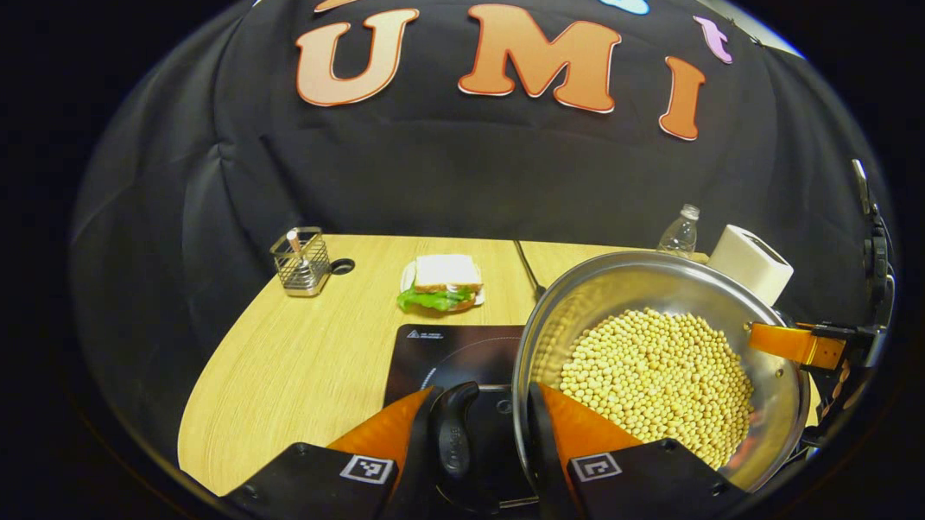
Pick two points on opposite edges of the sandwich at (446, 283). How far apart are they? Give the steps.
Physical size ≈ 10.7 cm
Endpoints: (412, 283), (482, 283)
Apparent size = 482 - 412 = 70 px
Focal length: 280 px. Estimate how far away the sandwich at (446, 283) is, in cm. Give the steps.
Depth = focal length × physical size / apparent size = 280 × 10.7 / 70 = 42.8 cm
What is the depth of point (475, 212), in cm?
67.8
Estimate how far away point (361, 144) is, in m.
0.556
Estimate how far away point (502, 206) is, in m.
0.667
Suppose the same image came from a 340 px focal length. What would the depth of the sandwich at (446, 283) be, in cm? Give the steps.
Depth = focal length × physical size / apparent size = 340 × 10.7 / 70 = 52.0 cm
